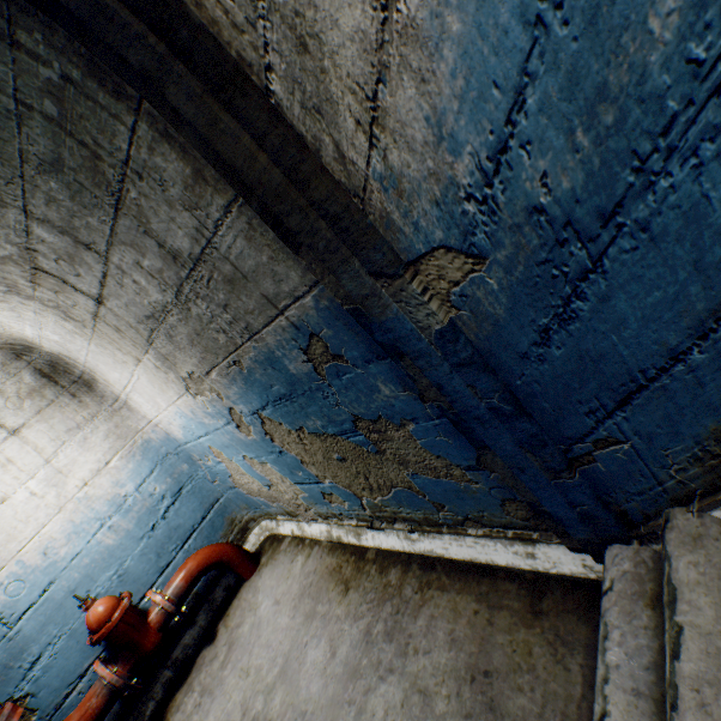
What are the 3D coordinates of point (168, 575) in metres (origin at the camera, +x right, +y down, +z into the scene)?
(-1.69, 1.89, 3.36)

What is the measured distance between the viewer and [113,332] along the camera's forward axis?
2.31 m

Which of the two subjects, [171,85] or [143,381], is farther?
[143,381]

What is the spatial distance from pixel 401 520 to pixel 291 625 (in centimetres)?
118

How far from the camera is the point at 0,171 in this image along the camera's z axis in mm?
1398

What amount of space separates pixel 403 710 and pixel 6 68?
2715mm

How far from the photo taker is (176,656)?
320 cm

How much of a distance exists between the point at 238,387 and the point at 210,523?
2.30 metres

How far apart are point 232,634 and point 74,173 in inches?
130

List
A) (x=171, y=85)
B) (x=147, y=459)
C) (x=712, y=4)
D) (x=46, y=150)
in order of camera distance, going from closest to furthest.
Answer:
1. (x=712, y=4)
2. (x=171, y=85)
3. (x=46, y=150)
4. (x=147, y=459)

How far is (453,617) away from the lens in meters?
1.86

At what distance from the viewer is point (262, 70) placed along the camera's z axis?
0.85 metres

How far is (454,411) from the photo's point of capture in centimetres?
130

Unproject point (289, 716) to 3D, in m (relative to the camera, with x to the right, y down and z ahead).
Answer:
(-0.39, 1.96, 2.10)

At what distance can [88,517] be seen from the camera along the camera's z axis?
10.3ft

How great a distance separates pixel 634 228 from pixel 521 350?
0.40 meters

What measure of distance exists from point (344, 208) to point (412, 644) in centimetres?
205

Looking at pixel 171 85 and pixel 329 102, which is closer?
pixel 329 102

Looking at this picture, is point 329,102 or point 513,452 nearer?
point 329,102

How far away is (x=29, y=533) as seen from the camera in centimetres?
290

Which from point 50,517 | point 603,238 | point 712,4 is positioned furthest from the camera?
point 50,517

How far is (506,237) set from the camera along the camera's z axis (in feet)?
2.83

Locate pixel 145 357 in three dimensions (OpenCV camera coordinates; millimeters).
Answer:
(-1334, -18, 2371)
